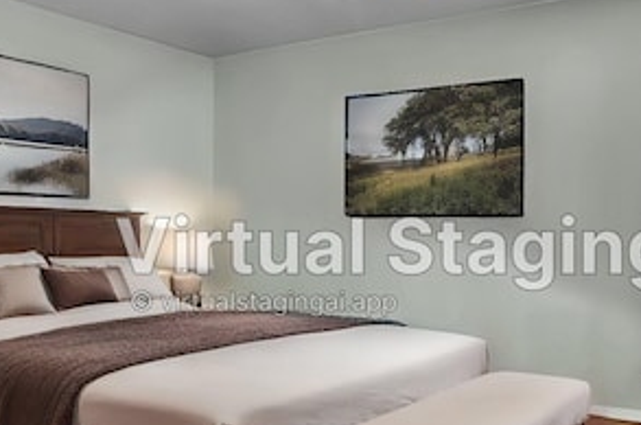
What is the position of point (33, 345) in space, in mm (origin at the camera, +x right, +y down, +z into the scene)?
(-1105, 541, 2931)

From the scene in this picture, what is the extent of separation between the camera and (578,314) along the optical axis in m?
3.90

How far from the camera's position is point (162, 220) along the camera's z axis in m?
5.50

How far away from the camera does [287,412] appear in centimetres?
214

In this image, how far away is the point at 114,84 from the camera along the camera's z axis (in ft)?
17.3

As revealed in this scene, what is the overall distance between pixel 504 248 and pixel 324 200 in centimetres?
157

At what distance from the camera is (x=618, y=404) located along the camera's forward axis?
3710mm

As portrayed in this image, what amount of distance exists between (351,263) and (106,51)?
2281 millimetres

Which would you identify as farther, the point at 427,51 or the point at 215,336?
the point at 427,51

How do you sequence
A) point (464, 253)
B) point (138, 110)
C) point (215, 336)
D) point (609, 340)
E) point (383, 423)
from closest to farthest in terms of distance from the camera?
point (383, 423) < point (215, 336) < point (609, 340) < point (464, 253) < point (138, 110)

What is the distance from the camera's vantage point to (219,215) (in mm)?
5972

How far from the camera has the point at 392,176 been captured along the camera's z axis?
4834mm

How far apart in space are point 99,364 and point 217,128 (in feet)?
12.0

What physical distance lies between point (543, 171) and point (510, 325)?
1034 mm

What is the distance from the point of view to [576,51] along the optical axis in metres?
3.98

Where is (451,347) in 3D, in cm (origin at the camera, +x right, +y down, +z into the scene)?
(63, 64, 307)

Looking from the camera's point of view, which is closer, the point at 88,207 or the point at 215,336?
the point at 215,336

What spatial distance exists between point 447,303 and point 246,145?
7.30 ft

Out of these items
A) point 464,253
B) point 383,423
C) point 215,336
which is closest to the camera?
point 383,423

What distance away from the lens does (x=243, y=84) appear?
19.0ft

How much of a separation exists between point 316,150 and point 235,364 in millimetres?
2916

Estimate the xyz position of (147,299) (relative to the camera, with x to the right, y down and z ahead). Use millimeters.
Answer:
(-1067, 574, 4603)

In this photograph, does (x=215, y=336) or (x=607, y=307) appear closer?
(x=215, y=336)
